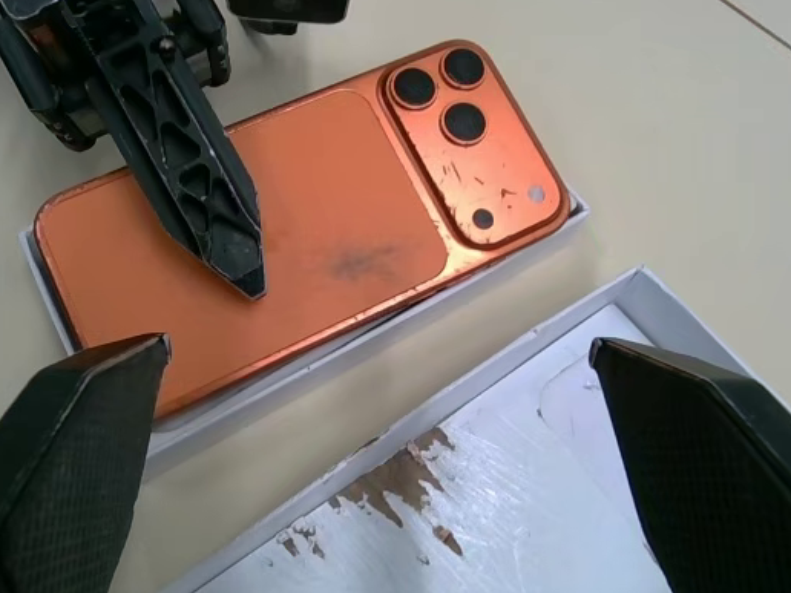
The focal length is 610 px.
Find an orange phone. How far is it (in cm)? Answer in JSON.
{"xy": [405, 175], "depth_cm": 19.5}
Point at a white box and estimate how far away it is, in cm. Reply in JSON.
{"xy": [181, 434], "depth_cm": 17.6}
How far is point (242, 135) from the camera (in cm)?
19.1
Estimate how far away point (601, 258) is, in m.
0.232
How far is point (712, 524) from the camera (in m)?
0.070
